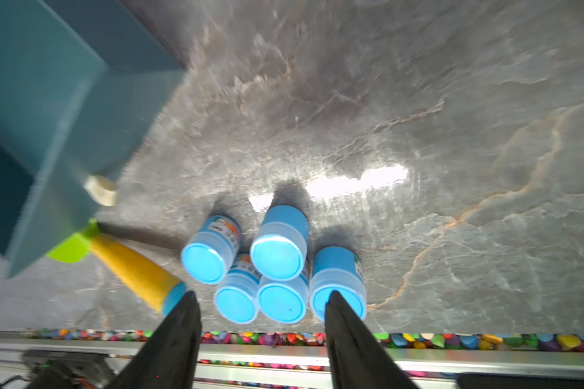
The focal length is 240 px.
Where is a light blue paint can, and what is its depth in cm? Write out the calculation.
Pixel: (337, 267)
Endpoints: (310, 284), (363, 282)
Span in the image = sqrt((363 - 310)^2 + (284 - 282)^2) = 53 px
True span: about 3.1 cm
Distance from the camera = focal length * true span / span in the image = 240 * 3.1 / 53 = 14.0 cm
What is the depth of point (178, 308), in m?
0.09
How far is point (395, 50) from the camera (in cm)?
11.9
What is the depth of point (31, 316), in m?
0.35
